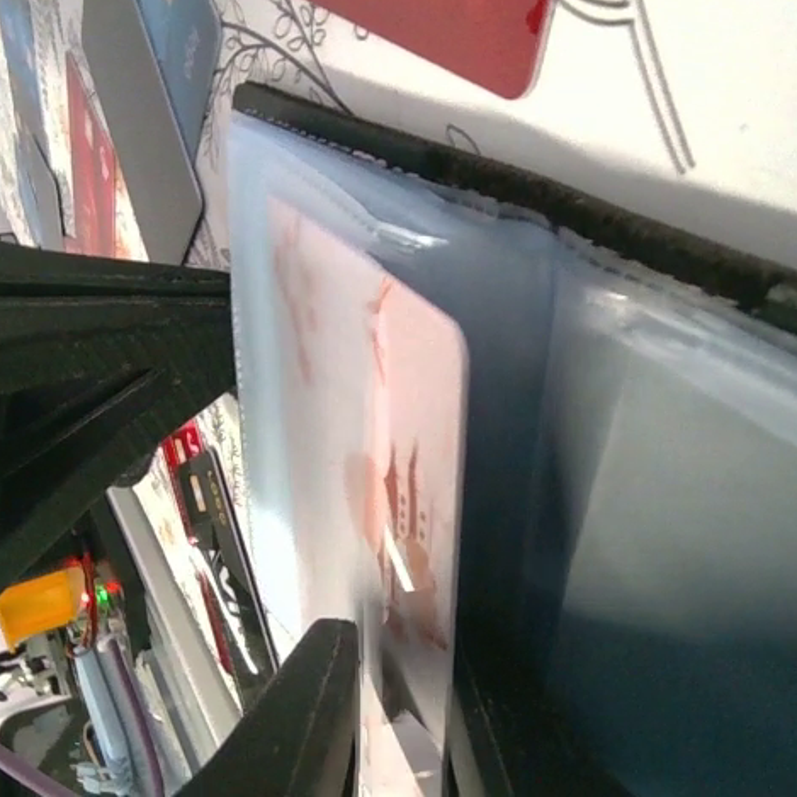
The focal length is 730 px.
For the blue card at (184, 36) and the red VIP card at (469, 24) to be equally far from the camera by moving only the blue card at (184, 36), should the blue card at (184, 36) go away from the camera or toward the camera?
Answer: toward the camera
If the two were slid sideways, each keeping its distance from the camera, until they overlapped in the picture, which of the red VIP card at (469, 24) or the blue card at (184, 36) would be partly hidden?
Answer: the blue card
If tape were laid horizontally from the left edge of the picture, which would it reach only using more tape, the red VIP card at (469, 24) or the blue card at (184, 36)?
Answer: the red VIP card
